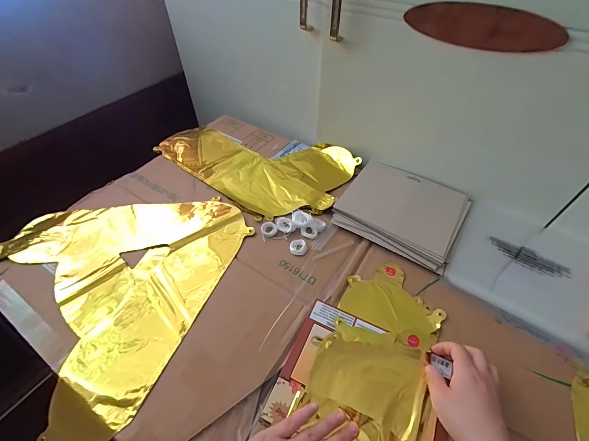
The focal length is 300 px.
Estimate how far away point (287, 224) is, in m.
0.50
